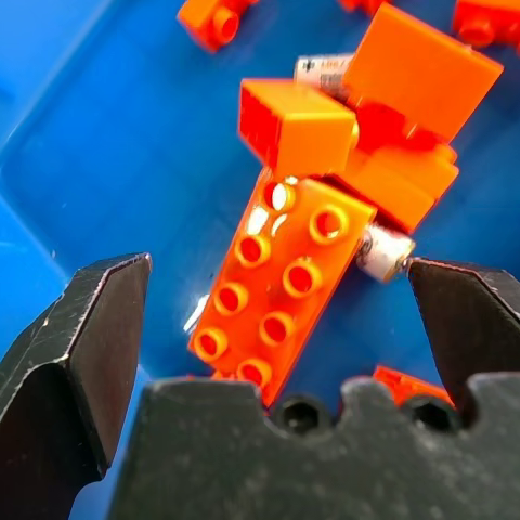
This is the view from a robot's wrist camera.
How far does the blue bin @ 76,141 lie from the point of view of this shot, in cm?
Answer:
Seen from the camera, the blue bin @ 76,141 lies at a depth of 17.6 centimeters.
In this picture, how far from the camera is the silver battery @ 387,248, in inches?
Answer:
Looking through the camera, the silver battery @ 387,248 is about 4.6 inches away.
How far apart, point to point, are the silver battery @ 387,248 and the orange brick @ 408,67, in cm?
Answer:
Between the silver battery @ 387,248 and the orange brick @ 408,67, the distance is 4.6 centimeters.
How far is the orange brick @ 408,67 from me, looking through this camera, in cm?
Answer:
The orange brick @ 408,67 sits 10.5 centimeters from the camera.
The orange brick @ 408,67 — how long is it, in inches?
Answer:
In the real world, the longest dimension of the orange brick @ 408,67 is about 1.3 inches.
